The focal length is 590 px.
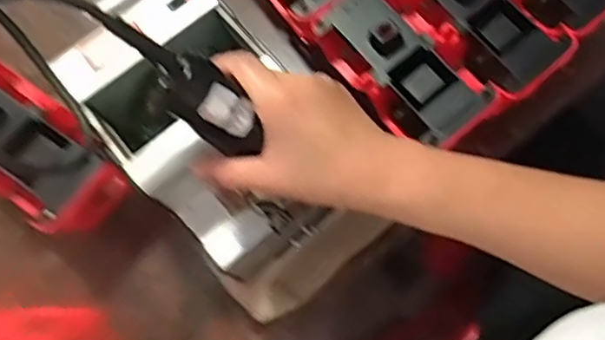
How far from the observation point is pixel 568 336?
0.271 metres

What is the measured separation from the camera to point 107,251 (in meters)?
0.537

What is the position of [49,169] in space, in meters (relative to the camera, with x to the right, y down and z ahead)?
(-0.189, -0.003, 0.492)

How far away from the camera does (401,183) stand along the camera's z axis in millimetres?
363

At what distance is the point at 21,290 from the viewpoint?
0.567 metres

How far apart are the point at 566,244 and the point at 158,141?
0.911ft

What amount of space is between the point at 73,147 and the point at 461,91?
0.309 metres

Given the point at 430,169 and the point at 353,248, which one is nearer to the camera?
the point at 430,169

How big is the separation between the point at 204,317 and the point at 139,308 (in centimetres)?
5.4

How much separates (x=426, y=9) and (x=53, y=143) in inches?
12.51

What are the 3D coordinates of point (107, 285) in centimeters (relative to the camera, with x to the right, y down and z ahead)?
(-15.7, 9.3, 53.4)

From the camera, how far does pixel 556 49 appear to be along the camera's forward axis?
0.458m

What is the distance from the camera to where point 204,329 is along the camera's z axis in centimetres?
52.6

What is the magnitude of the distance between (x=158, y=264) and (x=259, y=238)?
12.1cm

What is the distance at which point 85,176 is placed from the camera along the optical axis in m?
0.492

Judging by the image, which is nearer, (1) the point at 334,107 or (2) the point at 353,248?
(1) the point at 334,107

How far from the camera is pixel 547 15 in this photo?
48.5cm

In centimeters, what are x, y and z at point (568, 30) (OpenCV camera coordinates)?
(21.9, -11.4, 45.3)

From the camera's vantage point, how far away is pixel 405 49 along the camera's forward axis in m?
0.465

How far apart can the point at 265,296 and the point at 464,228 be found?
195mm
